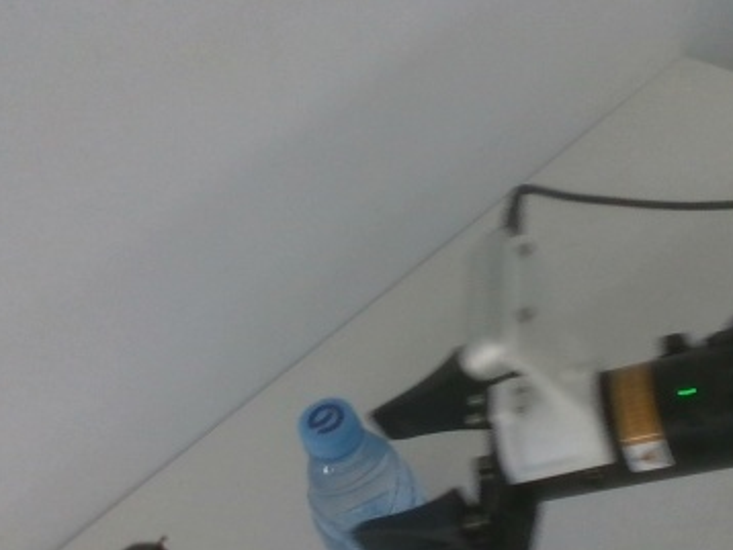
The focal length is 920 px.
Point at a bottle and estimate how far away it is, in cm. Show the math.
Pixel: (363, 506)
Edge pixels: (317, 530), (416, 481)
Size in pixels = √((416 − 317)² + (530 − 481)²) = 110 px
True size ≈ 6.0 cm
Distance = focal length × true size ÷ size in pixels = 920 × 6.0 ÷ 110 = 50.2 cm
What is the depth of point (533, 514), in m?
0.441
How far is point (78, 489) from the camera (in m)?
0.672
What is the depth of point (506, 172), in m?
0.809
